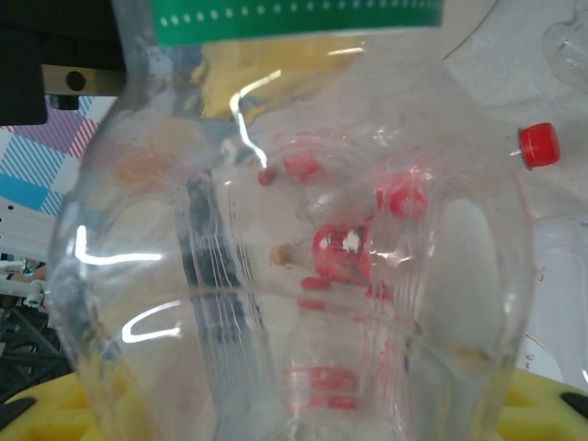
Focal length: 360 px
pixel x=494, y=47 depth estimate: 0.349 m
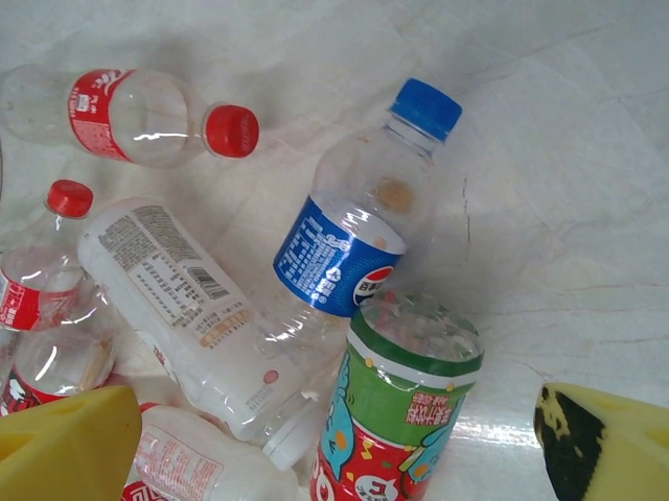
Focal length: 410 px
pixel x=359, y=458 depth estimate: 0.187 m
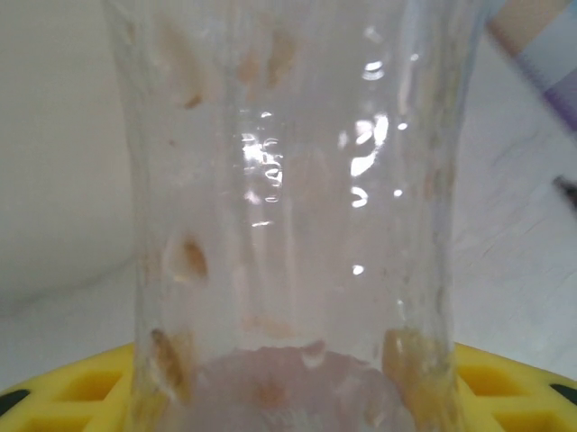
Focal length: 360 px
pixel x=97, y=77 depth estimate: 0.346 m
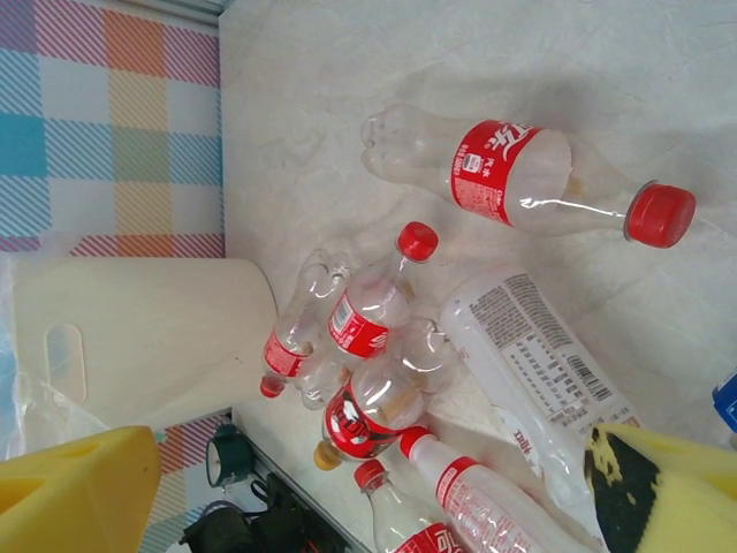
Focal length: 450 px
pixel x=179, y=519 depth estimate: 0.832 m
